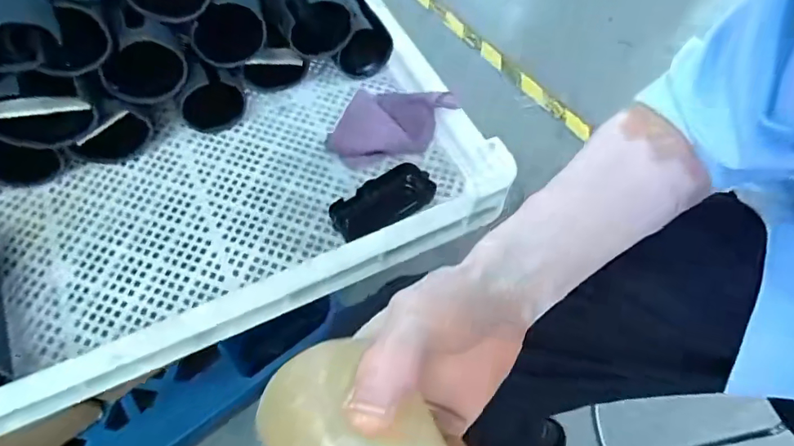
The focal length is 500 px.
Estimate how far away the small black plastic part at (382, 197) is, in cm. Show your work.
Opposite edges: (332, 226), (429, 176)
Real size ≈ 11.4 cm
Size in pixels = √((429 - 332)² + (226 - 176)²) = 109 px
Distance from the camera = focal length × real size / size in pixels = 500 × 11.4 / 109 = 52.3 cm
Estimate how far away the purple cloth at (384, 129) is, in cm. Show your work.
Opposite edges: (326, 148), (458, 106)
Real size ≈ 15.5 cm
Size in pixels = √((458 - 326)² + (148 - 106)²) = 139 px
Distance from the camera = focal length × real size / size in pixels = 500 × 15.5 / 139 = 55.8 cm
